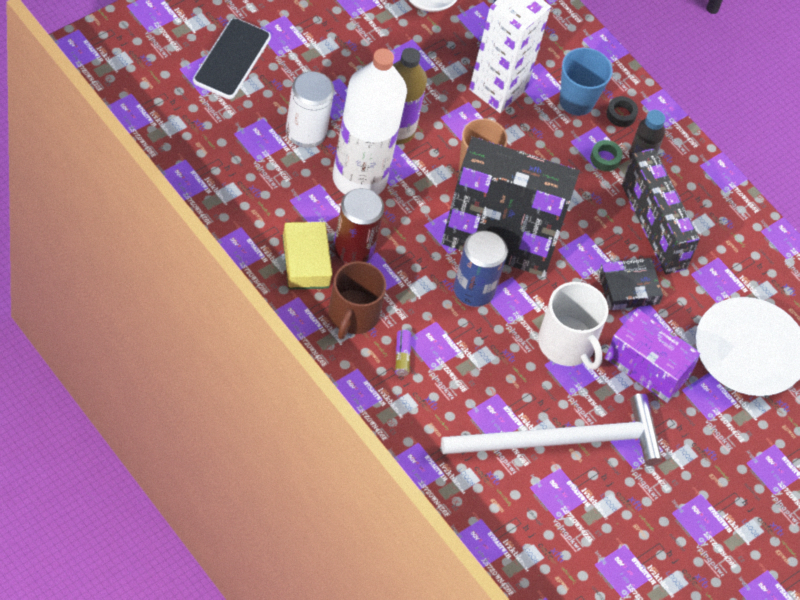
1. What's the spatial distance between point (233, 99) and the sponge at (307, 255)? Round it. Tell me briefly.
About 1 foot apart.
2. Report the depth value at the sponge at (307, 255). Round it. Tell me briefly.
12 feet.
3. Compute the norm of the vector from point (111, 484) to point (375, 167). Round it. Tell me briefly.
Around 3 feet, point to point.
